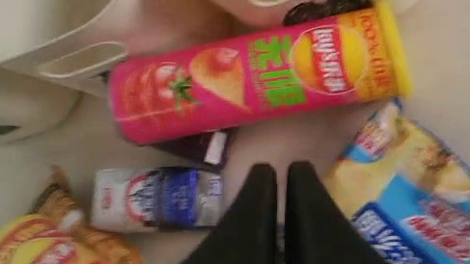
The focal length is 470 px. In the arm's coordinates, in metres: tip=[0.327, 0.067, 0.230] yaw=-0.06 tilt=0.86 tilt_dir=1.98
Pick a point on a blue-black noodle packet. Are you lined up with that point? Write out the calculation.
Blue-black noodle packet: at (438, 224)
Going straight down, the gripper lands at: (426, 235)
Gap right in the picture ≈ 0.007 m
Gap up in the picture ≈ 0.005 m
Picture right, in the arm's axes = (cos(yaw), sin(yaw)) = (cos(-0.06), sin(-0.06)) = (0.998, -0.060)
Picture up, in the arm's axes = (-sin(yaw), cos(yaw)) = (0.060, 0.998)
Move = gap right * picture right + gap up * picture up = 0.007 * (0.998, -0.060) + 0.005 * (0.060, 0.998) = (0.007, 0.005) m
Goal = tip + move = (0.327, 0.067) + (0.007, 0.005) = (0.334, 0.072) m
Length of the move = sqrt(0.007^2 + 0.005^2) = 0.009 m
Lined up (within 0.02 m)? 0.009 < 0.02, so yes
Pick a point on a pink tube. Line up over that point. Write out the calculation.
Pink tube: at (257, 85)
Going straight down, the gripper lands at: (426, 235)
Gap right in the picture ≈ -0.093 m
Gap up in the picture ≈ 0.094 m
Picture right, in the arm's axes = (cos(yaw), sin(yaw)) = (cos(-0.06), sin(-0.06)) = (0.998, -0.060)
Picture up, in the arm's axes = (-sin(yaw), cos(yaw)) = (0.060, 0.998)
Move = gap right * picture right + gap up * picture up = -0.093 * (0.998, -0.060) + 0.094 * (0.060, 0.998) = (-0.087, 0.099) m
Goal = tip + move = (0.327, 0.067) + (-0.087, 0.099) = (0.240, 0.166) m
Length of the move = sqrt((-0.087)^2 + 0.099^2) = 0.132 m
Lined up before moving (within 0.02 m)? 0.132 >= 0.02, so no
